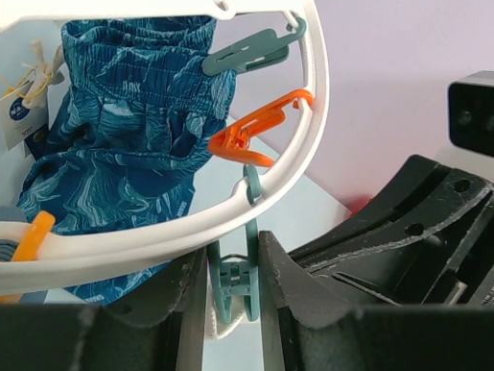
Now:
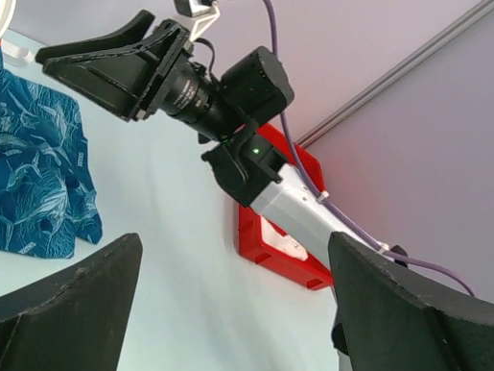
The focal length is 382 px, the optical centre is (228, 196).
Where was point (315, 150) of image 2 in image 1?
hidden
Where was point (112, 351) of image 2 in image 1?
on the gripper
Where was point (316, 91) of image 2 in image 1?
hidden
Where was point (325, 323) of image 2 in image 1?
out of view
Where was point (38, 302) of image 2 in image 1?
on the gripper
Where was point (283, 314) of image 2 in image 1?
out of view
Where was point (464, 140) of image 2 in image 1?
out of view
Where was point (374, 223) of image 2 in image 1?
out of view
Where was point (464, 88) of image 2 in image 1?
out of view
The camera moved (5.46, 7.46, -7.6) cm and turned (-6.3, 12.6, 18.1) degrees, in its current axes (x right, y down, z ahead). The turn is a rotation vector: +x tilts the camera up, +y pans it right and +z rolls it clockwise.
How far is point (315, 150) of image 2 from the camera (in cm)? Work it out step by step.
In image 1: hidden, so can't triangulate
Depth ≈ 122.8 cm
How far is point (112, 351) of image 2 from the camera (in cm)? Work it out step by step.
In image 1: it moves with the camera, so can't triangulate
Depth ≈ 12.0 cm
